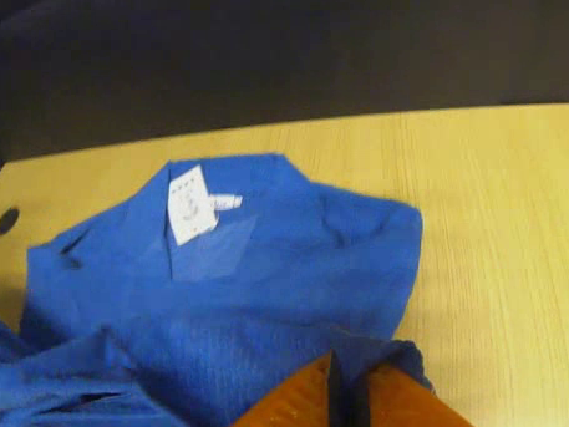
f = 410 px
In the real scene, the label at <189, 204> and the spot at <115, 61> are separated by 20 centimeters, point to point.
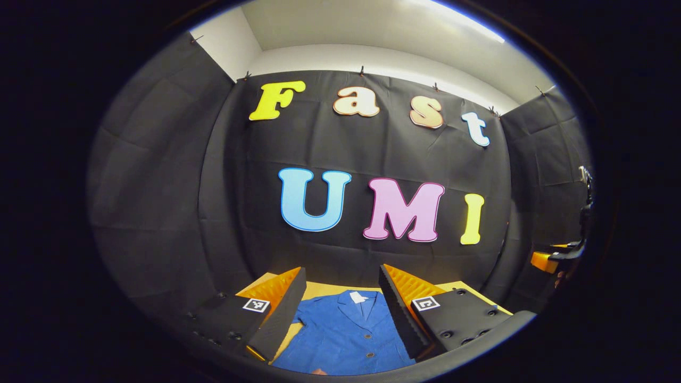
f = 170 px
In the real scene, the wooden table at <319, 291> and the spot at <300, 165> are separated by 68 centimeters, point to point.
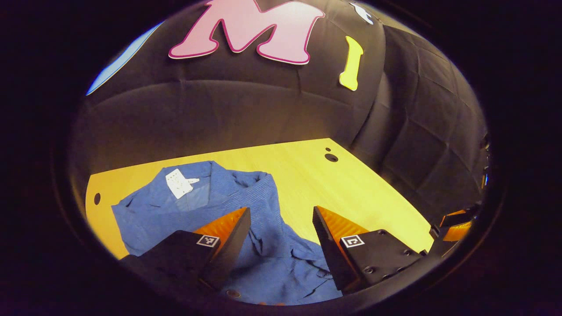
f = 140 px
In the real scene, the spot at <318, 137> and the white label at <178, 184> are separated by 50 centimeters, point to point.
